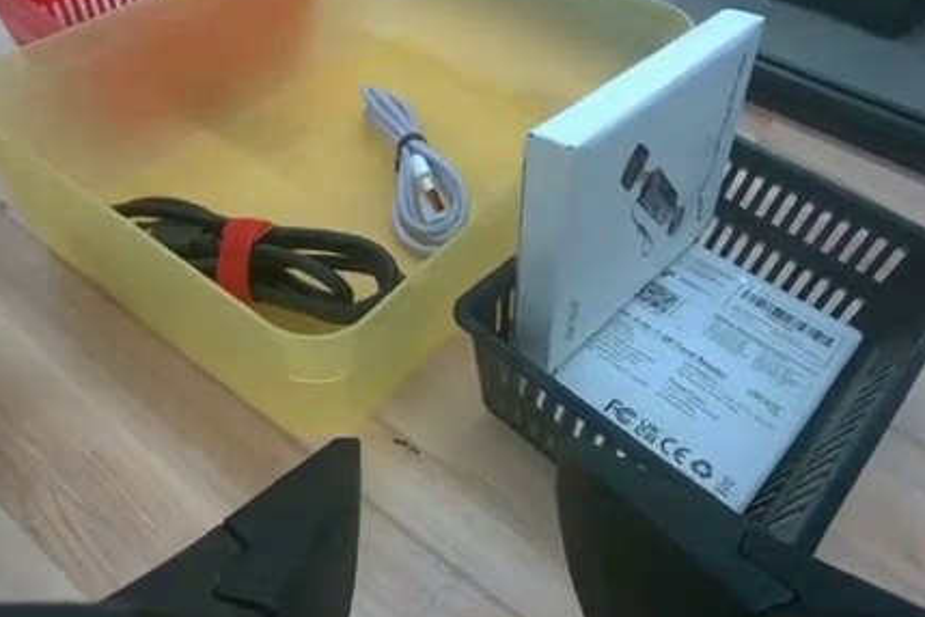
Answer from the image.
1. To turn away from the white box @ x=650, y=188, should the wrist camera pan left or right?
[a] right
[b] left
[b] left
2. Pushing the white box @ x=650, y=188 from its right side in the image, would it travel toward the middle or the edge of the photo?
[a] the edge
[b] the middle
[b] the middle
